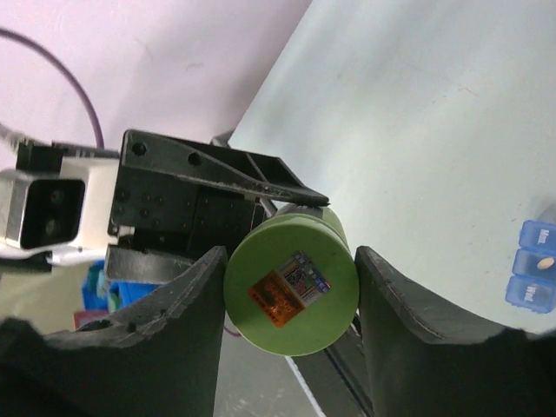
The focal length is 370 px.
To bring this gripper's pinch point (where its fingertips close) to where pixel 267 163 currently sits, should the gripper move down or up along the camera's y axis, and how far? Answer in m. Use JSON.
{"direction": "up", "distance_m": 0.047}

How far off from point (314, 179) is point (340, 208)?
0.075m

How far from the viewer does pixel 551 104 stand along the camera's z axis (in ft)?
1.247

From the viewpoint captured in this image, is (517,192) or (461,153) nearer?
(517,192)

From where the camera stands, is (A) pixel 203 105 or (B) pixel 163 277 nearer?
(B) pixel 163 277

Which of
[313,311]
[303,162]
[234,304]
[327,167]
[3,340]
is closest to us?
[3,340]

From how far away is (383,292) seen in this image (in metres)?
0.095

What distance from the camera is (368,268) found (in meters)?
0.113

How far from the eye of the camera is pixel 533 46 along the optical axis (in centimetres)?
40.2

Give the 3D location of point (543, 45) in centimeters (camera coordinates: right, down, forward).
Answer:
(29.3, -18.0, 39.6)

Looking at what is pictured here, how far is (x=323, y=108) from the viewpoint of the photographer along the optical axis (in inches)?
24.22

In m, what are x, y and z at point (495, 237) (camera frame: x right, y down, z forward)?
(0.239, 0.032, 0.397)

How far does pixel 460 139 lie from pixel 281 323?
0.404 m

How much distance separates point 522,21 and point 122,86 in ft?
2.030

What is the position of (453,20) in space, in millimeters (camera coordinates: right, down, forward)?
(231, -247, 477)

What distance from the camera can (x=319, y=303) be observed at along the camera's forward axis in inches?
5.06

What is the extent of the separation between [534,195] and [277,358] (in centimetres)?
42.1

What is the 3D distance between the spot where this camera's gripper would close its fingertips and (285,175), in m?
0.096

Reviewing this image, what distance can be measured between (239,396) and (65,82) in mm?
705

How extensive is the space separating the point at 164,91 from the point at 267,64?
0.215 meters

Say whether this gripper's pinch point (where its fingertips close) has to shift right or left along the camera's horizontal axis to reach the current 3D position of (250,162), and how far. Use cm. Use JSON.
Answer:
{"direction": "left", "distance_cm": 2.4}

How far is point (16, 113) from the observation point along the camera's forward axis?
0.631 metres

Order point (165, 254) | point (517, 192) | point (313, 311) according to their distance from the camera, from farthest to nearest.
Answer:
point (517, 192) > point (165, 254) > point (313, 311)

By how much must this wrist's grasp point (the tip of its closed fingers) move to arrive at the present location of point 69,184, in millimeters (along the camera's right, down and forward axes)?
(-130, -32, 77)

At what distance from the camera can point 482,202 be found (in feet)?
1.355

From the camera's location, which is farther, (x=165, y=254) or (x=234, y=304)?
(x=165, y=254)

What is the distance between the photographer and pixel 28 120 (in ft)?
2.120
